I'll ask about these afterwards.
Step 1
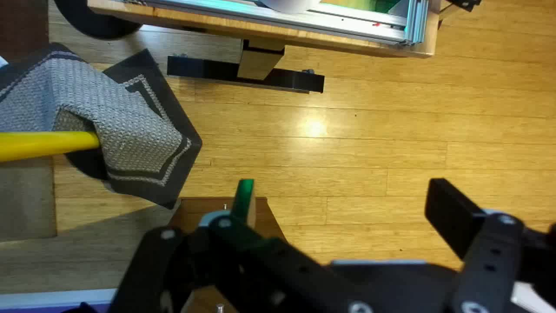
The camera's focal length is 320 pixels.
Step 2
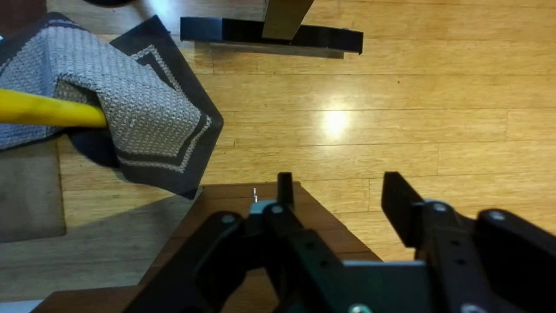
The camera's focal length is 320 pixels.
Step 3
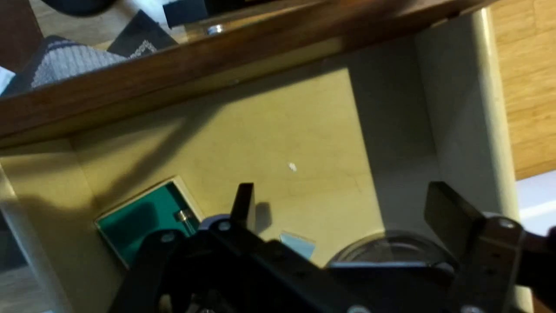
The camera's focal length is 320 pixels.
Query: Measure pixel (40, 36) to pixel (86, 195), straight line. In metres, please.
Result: 1.2 meters.
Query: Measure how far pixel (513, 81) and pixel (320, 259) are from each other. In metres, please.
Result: 1.3 meters.
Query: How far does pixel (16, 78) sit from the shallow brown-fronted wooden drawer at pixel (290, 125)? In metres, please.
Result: 1.3 meters.
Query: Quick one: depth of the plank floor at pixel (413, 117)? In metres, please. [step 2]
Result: 1.3 meters.
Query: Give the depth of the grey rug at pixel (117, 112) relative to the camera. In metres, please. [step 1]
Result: 1.1 meters.
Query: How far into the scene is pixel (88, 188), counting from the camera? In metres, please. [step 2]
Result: 1.2 meters.
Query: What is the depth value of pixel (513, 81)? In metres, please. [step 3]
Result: 1.2 meters.
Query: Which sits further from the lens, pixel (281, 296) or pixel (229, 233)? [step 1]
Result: Pixel (229, 233).
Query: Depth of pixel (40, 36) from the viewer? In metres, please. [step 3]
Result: 1.1 meters.
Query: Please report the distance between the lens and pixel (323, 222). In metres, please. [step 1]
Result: 1.5 meters.
